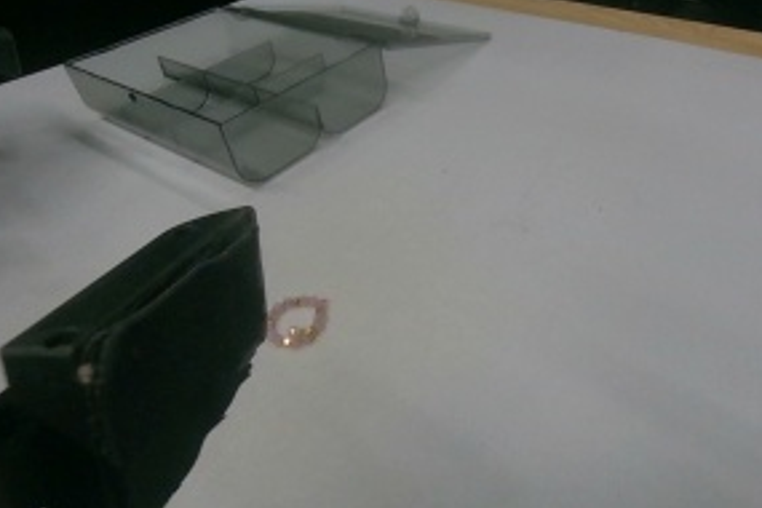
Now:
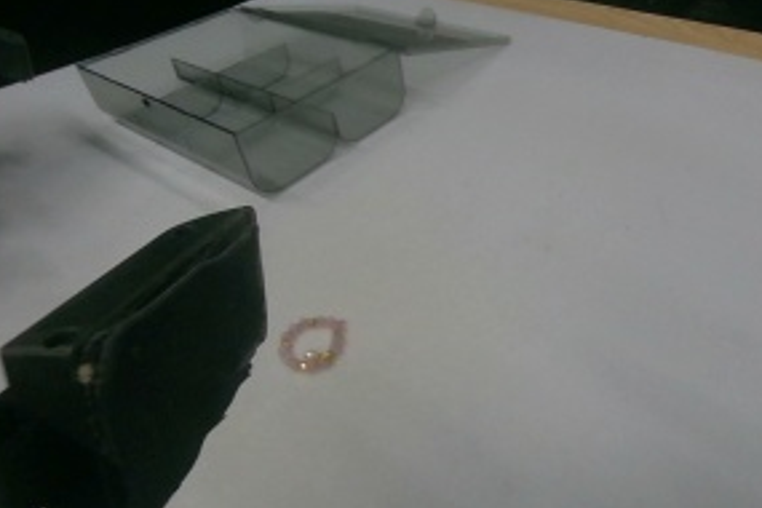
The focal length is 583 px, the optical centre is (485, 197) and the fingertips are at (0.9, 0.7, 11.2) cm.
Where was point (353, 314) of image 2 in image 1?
[335, 294]
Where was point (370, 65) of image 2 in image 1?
[351, 59]
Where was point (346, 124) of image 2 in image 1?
[329, 117]
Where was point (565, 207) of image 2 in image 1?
[545, 193]
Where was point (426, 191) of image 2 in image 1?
[408, 179]
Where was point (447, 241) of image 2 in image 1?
[428, 226]
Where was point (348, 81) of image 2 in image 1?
[330, 75]
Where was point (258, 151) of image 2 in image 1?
[243, 143]
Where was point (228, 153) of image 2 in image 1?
[215, 146]
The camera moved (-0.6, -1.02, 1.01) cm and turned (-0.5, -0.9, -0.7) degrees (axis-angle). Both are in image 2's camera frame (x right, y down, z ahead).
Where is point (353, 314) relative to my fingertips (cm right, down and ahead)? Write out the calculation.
Same point in image 1: (335, 294)
Lens distortion: small
Corrected for the turn = (335, 294) rotated by (0.5, 0.9, 0.7) degrees = (344, 287)
Disparity in y = 287 - 314 = -27 px
Pixels from centre = 287 - 197 = 90 px
Depth = (focal length * move down - pixels from centre * move ahead) / disparity = (583 * (-1.02) - 90 * 1.01) / (-27) = (-594.66 - 90.9) / (-27) = -685.56 / (-27) = 25.4 cm
Right of the camera = (x - centre x) * depth / focal length = (353 - 485) * 25.4 / 583 = -5.8 cm
Down from the camera = (y - centre y) * depth / focal length = (314 - 197) * 25.4 / 583 = 5.1 cm
From the fingertips = (right, down, depth) - fingertips = (-5.8, 5.1, 25.4) - (0.9, 0.7, 11.2) = (-6.7, 4.4, 14.2) cm
If I closed now, would that point be between the fingertips? no
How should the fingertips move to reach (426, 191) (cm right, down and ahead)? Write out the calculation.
Same point in image 1: (408, 179)
Lens distortion: small
Corrected for the turn = (408, 179) rotated by (0.5, 0.9, 0.7) degrees = (418, 173)
Disparity in y = 173 - 191 = -18 px
Pixels from centre = 173 - 197 = -24 px
Depth = (focal length * move down - pixels from centre * move ahead) / disparity = (583 * (-1.02) - (-24) * 1.01) / (-18) = (-594.66 - (-24.24)) / (-18) = -570.42 / (-18) = 31.7 cm
Right of the camera = (x - centre x) * depth / focal length = (426 - 485) * 31.7 / 583 = -3.2 cm
Down from the camera = (y - centre y) * depth / focal length = (191 - 197) * 31.7 / 583 = -0.3 cm
From the fingertips = (right, down, depth) - fingertips = (-3.2, -0.3, 31.7) - (0.9, 0.7, 11.2) = (-4.1, -1.0, 20.5) cm
If I closed now, would that point be between the fingertips? no
